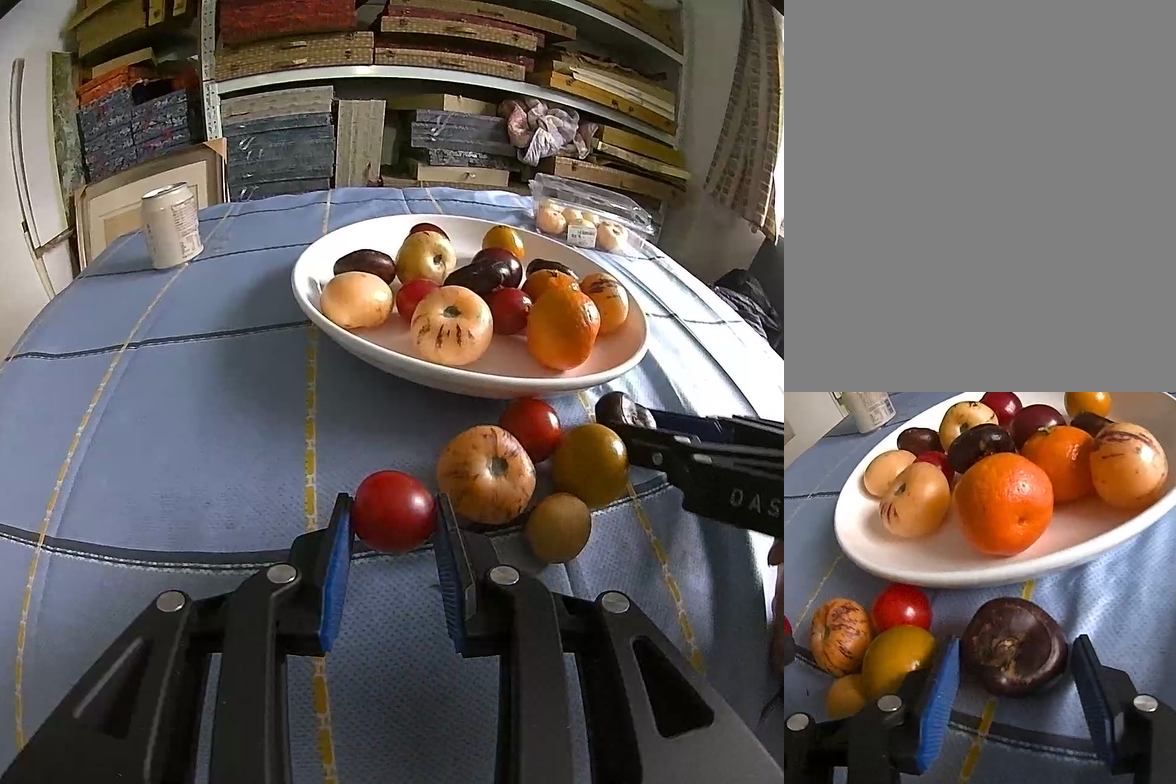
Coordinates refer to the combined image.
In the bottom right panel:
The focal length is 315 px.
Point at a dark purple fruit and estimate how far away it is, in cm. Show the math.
Location: (1015, 646)
Edges: (982, 685), (1047, 613)
Apparent span = sqrt((1047 - 982)**2 + (685 - 613)**2) = 97 px
Actual span ~ 3.5 cm
Depth = focal length * actual span / apparent span = 315 * 3.5 / 97 = 11.4 cm
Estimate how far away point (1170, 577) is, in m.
0.138
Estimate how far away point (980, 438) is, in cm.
17.6
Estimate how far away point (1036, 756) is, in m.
0.104
